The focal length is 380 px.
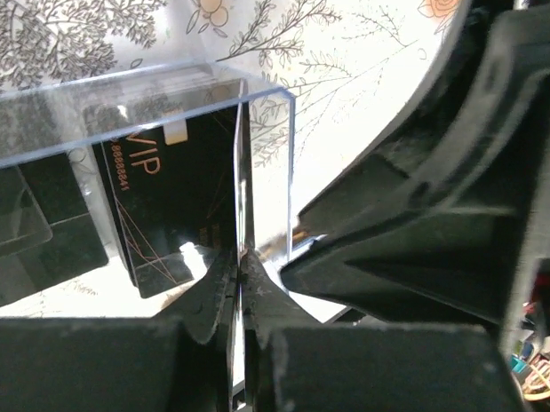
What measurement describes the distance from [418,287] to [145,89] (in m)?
0.12

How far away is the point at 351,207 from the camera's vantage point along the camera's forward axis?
0.551 feet

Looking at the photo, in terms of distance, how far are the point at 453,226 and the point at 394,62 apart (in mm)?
154

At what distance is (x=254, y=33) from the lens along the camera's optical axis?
0.575ft

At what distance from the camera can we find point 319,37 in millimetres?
196

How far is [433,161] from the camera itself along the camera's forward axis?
0.10m

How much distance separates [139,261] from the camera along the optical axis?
0.509 ft

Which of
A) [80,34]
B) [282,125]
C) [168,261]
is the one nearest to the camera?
[80,34]

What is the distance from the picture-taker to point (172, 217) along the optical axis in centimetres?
15.1

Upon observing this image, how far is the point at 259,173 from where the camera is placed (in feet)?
0.71

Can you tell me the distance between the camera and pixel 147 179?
0.451ft

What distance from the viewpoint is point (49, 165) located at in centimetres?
14.2

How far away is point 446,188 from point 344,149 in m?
0.16

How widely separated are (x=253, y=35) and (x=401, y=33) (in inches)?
3.90

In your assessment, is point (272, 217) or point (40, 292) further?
point (272, 217)

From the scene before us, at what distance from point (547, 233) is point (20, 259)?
0.599ft

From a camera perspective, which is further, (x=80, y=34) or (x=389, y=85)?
(x=389, y=85)

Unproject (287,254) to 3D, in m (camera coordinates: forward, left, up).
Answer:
(0.262, -0.008, -0.033)

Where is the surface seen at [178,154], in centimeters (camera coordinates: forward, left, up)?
(13.8, 3.6, 1.9)

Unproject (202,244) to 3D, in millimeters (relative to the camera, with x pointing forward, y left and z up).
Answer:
(163, 32, -17)

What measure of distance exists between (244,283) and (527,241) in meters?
0.07

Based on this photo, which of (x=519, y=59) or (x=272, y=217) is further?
(x=272, y=217)

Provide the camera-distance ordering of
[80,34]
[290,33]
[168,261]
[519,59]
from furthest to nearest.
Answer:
[290,33] > [168,261] > [80,34] > [519,59]
